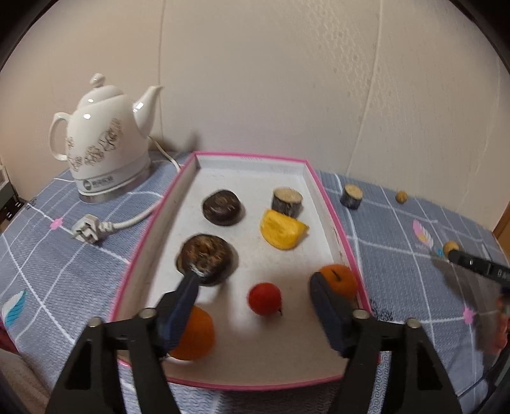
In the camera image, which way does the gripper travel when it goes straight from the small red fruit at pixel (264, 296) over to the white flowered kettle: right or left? left
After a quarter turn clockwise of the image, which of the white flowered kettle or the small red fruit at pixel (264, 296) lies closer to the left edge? the small red fruit
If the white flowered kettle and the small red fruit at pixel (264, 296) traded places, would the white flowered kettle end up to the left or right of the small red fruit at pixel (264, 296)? right
